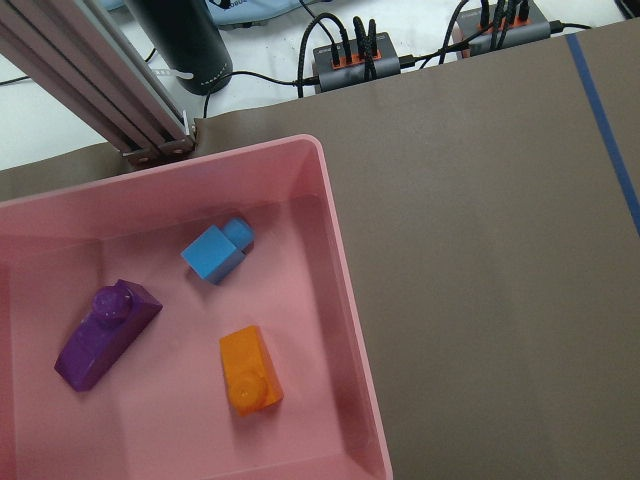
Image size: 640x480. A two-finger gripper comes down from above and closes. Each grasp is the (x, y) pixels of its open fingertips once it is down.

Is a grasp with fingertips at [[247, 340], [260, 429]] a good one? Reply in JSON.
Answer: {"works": false, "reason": "slips"}

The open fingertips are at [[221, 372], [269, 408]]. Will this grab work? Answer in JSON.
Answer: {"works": false, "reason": "slips"}

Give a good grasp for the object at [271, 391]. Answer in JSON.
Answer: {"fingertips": [[217, 381], [279, 355]]}

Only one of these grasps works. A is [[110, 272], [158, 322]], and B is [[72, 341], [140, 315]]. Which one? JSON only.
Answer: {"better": "A", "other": "slips"}

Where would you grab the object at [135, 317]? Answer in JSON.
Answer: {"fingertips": [[79, 314], [123, 356]]}

